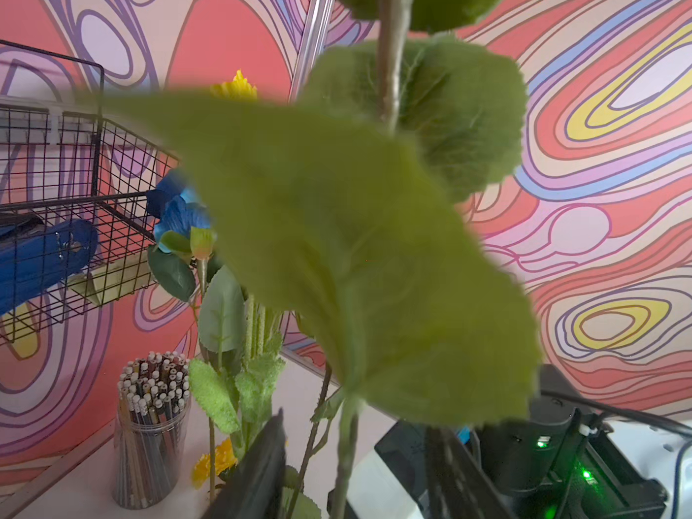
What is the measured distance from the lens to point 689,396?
1.936 feet

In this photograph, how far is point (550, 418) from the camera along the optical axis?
0.193m

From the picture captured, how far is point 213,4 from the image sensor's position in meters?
0.447

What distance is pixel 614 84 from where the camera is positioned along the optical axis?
50.0 centimetres

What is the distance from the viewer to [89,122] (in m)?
0.325

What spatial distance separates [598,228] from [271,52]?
0.643 metres

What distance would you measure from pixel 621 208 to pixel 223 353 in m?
0.647

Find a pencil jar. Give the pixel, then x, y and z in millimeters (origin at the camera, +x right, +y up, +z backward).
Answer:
(150, 437), at (-240, -204, -420)

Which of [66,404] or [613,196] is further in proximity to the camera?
[613,196]

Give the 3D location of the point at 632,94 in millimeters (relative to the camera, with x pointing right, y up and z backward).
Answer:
(449, 243, -496)

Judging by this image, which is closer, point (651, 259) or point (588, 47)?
point (588, 47)

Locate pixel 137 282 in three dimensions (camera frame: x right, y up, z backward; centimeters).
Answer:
(-16.4, -1.6, -26.5)

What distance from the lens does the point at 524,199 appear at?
0.589 m

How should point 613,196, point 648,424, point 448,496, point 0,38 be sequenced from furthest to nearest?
point 613,196 > point 0,38 > point 648,424 > point 448,496

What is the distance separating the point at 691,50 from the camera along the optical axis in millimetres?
459

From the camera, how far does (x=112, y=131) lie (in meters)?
0.356

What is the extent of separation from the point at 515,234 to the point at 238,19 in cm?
57.8

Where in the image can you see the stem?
[346,472]

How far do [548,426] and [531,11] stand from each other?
0.591 m
